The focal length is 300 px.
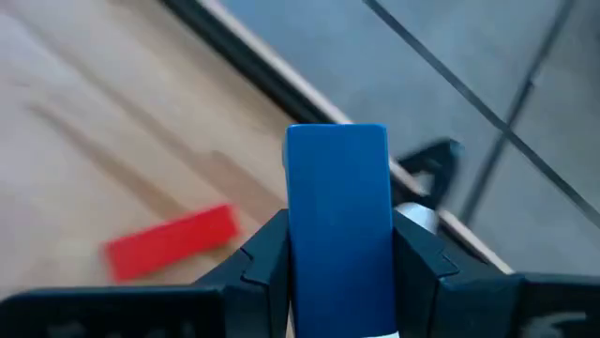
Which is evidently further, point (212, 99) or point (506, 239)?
point (506, 239)

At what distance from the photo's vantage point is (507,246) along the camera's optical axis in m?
1.499

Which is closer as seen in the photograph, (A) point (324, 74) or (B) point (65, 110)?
(B) point (65, 110)

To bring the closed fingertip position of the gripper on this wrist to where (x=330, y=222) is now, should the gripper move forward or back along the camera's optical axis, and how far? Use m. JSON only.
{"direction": "back", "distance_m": 0.024}

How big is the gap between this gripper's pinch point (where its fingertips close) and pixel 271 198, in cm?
16.7

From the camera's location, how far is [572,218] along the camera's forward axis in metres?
1.740

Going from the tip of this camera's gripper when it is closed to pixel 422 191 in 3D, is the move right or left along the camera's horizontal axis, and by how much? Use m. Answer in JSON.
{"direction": "right", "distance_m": 0.110}

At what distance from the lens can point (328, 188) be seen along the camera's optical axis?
0.284ft

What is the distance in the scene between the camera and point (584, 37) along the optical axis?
2.327 metres

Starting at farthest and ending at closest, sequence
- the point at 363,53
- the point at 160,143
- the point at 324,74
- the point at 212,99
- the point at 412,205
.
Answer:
the point at 363,53, the point at 324,74, the point at 212,99, the point at 160,143, the point at 412,205

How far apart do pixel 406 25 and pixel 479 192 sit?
0.987 meters

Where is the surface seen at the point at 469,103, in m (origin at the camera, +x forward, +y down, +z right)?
(1.701, -0.373, 0.922)

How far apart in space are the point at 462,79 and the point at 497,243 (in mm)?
916

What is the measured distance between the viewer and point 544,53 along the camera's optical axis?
2099 millimetres

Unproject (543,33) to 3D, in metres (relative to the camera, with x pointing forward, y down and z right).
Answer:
(2.160, -0.981, 1.707)

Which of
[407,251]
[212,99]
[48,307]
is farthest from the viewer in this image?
[212,99]

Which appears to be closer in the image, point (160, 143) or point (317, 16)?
point (160, 143)

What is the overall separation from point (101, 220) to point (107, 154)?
2.00 inches

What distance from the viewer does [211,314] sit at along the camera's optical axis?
0.126 ft

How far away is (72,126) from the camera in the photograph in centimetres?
23.2

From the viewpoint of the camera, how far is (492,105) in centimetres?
176.6

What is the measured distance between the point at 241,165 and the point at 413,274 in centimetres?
21.6

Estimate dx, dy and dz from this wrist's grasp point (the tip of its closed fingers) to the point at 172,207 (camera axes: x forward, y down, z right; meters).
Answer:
(0.133, 0.011, -0.116)

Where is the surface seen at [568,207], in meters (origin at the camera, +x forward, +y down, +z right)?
(1.754, 0.215, 1.534)

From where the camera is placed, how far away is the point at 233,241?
0.821 ft

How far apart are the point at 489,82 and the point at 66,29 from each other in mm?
2076

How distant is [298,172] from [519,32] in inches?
103.98
